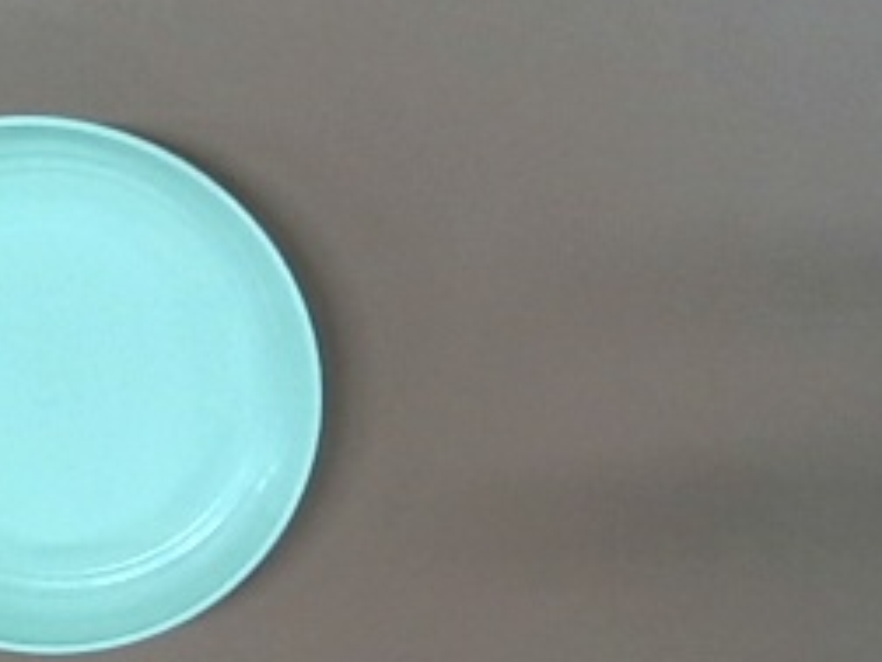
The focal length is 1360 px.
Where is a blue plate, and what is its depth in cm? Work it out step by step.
Pixel: (47, 366)
Endpoints: (40, 120), (40, 649)
Apparent size = 649 - 120 = 529 px
Real size ~ 19.7 cm
Distance = focal length * real size / apparent size = 1360 * 19.7 / 529 = 50.6 cm
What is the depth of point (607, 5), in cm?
47.4
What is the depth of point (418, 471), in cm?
51.9
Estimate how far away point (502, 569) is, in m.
0.531
